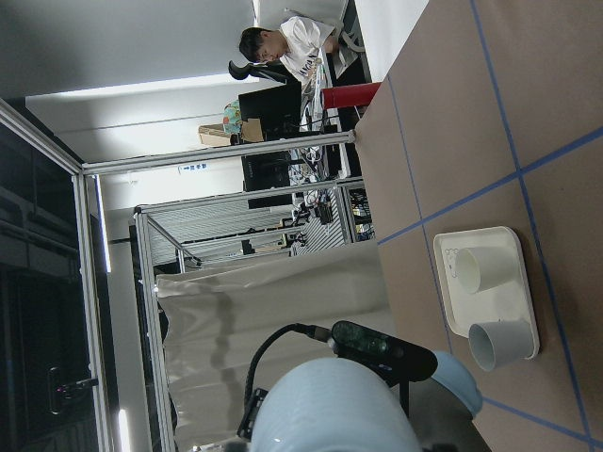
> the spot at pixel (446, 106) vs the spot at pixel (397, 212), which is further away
The spot at pixel (397, 212).
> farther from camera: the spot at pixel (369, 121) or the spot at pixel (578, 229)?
The spot at pixel (369, 121).
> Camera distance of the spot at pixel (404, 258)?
1.23 m.
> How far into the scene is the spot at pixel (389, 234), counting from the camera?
1.32 m.
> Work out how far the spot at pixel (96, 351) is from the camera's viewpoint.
1.31 m.
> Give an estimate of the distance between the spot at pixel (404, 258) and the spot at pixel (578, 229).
0.66 m.
